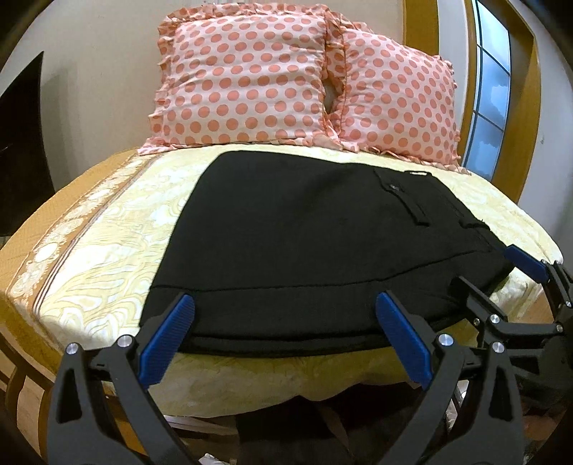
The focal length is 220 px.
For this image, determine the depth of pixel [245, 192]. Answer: 19.3 cm
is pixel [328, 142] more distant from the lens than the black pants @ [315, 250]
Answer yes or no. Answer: yes
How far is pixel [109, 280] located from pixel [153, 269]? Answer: 4.1 cm
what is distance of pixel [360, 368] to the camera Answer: 10.6 cm
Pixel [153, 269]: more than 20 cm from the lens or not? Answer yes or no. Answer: no
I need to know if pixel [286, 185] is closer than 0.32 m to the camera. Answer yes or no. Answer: yes
